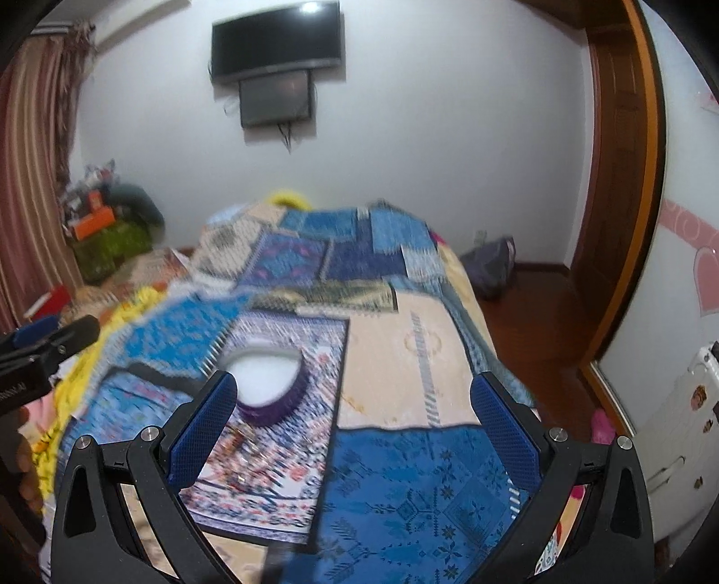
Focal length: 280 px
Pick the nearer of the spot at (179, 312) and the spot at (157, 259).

spot at (179, 312)

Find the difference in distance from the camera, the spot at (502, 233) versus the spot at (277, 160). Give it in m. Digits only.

0.227

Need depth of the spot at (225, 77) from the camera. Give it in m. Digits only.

1.031

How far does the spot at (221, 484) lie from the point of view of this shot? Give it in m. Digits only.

0.184

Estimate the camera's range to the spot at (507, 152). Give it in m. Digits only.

1.316

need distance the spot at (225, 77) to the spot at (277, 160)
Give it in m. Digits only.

0.614

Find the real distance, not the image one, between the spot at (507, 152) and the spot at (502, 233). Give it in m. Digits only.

0.545

